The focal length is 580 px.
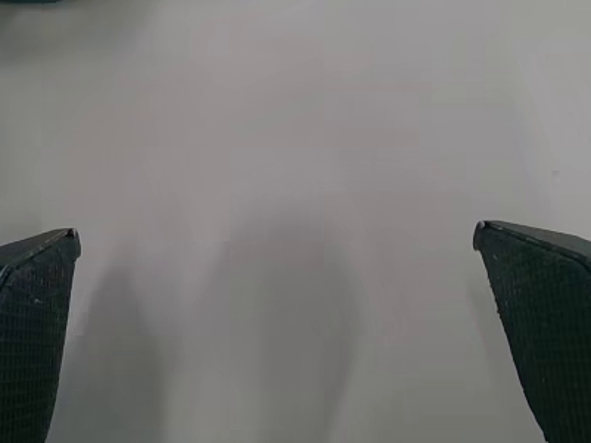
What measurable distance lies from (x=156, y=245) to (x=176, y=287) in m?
0.010

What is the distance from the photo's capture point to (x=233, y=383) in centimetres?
11.1

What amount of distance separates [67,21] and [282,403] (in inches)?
4.29

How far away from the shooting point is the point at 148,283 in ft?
0.383

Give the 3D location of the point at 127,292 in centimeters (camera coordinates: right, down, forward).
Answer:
(-3.4, 1.4, 11.4)

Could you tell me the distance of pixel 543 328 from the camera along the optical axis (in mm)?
86

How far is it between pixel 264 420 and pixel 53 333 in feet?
0.147

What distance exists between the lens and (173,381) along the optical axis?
108 mm

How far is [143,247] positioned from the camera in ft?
0.395

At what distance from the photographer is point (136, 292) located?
0.115 m

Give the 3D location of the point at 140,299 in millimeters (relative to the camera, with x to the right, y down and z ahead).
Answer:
(-31, 16, 114)

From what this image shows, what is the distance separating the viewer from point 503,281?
0.324 feet

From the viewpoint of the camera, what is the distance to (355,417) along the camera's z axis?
113mm

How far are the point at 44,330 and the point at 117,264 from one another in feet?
0.126

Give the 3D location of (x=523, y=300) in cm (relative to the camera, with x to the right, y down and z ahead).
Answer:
(3.4, 1.2, 9.2)

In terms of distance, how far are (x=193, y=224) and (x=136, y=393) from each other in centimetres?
3.9

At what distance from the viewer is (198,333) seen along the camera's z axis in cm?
11.4

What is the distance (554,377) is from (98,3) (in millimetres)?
137
